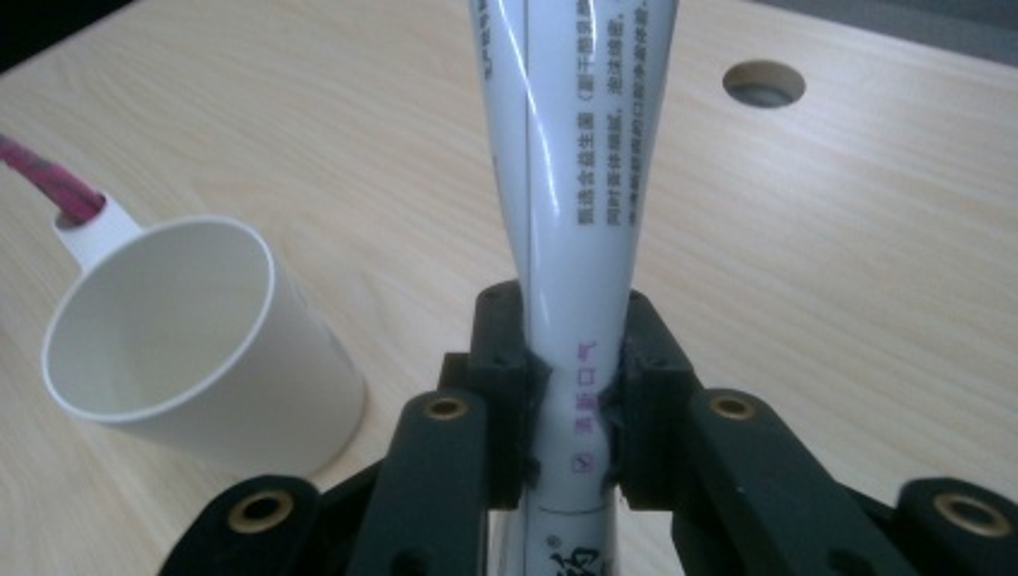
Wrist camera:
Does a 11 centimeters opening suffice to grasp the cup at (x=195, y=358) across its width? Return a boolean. true
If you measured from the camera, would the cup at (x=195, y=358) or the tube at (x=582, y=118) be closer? the tube
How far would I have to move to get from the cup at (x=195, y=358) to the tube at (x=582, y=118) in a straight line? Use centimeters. 22.1 centimeters
